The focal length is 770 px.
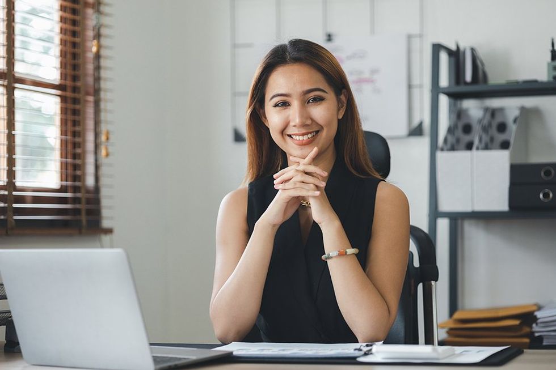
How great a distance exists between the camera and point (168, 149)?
3.43 m

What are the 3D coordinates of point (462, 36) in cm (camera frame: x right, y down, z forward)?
(73, -59, 304)

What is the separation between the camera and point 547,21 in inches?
117

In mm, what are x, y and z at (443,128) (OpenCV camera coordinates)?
(668, -228, 3094)

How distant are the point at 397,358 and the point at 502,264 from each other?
1.96 metres

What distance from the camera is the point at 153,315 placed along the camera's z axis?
326 centimetres

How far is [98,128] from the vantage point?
2.87 metres

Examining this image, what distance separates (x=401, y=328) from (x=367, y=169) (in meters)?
0.38

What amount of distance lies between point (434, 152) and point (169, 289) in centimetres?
134

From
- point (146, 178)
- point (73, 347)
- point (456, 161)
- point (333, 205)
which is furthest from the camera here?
point (146, 178)

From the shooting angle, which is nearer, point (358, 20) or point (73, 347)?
point (73, 347)

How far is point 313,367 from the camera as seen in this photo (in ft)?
3.68

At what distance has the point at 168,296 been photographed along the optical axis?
3396 millimetres

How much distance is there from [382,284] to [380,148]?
42cm

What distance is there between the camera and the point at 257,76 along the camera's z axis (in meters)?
1.80

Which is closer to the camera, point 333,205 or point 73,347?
point 73,347

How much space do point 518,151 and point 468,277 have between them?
0.53 metres

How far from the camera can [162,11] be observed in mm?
3396

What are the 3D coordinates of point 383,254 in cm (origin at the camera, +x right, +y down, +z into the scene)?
(23, 15, 165)

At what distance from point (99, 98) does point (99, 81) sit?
2.5 inches

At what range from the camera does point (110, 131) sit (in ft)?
9.86

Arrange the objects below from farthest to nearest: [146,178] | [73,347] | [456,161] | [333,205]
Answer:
[146,178], [456,161], [333,205], [73,347]

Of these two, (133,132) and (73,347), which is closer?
(73,347)
